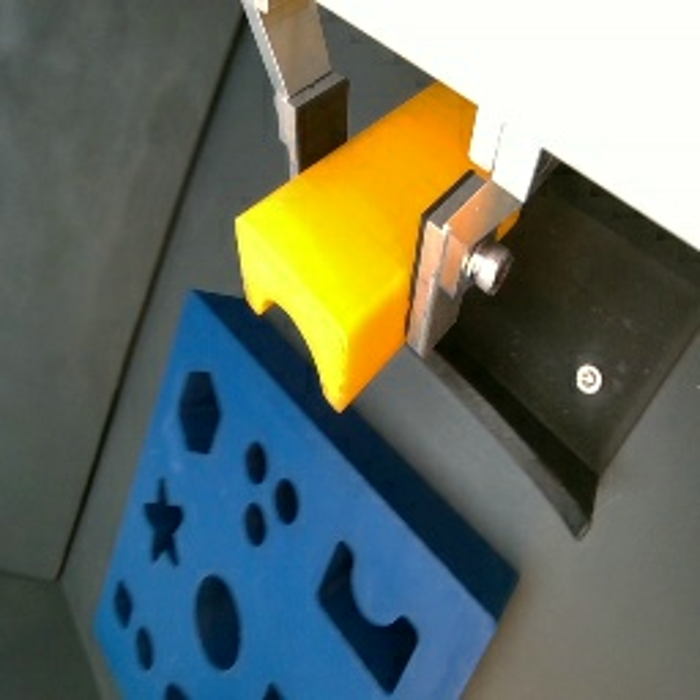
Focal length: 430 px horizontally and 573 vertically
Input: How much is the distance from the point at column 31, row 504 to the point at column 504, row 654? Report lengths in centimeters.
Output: 45.2 centimetres
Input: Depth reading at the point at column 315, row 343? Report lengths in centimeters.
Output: 12.5 centimetres
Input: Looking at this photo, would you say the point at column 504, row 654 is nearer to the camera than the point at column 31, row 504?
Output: Yes
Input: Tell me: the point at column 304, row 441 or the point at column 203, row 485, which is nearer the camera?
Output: The point at column 304, row 441
